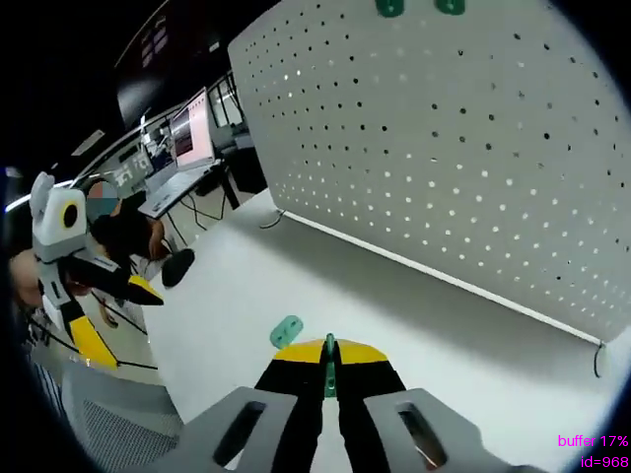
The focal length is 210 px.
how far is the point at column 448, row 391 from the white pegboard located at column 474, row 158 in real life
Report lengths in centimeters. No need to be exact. 22
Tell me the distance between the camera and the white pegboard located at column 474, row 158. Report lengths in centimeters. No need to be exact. 14
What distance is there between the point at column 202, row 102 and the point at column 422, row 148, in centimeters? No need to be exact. 62
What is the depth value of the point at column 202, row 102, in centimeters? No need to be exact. 43
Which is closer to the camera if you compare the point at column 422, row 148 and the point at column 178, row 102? point at column 422, row 148
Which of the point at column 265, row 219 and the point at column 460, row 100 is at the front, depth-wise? point at column 460, row 100
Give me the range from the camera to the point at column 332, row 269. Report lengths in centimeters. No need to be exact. 30
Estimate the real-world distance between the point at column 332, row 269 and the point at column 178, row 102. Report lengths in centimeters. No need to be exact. 561
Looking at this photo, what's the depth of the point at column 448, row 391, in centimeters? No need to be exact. 14
